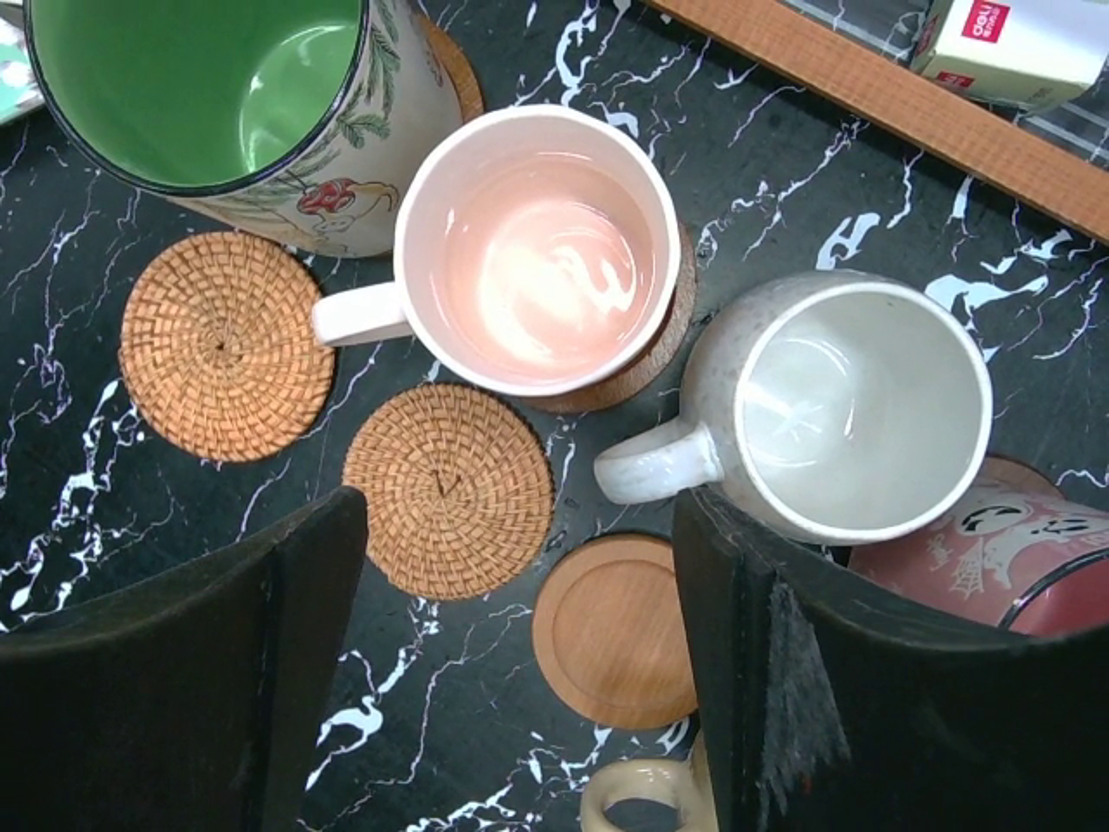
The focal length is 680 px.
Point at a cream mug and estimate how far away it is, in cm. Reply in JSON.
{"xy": [837, 415], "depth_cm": 28.0}
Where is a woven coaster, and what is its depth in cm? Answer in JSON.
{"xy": [226, 364], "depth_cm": 31.7}
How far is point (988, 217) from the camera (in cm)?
28.1
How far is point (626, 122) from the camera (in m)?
0.294
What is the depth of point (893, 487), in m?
0.234
